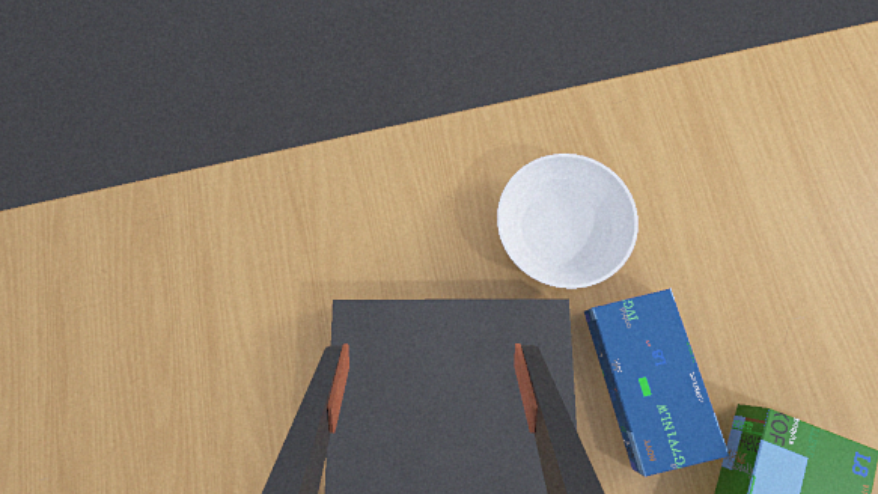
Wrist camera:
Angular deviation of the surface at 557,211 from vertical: 90°
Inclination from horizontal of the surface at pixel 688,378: 0°
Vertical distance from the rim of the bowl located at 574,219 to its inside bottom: 2cm
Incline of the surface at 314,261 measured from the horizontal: 0°
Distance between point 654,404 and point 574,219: 12cm
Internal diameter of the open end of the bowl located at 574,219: 8cm
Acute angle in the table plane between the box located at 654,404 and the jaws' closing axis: 77°
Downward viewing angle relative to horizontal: 78°
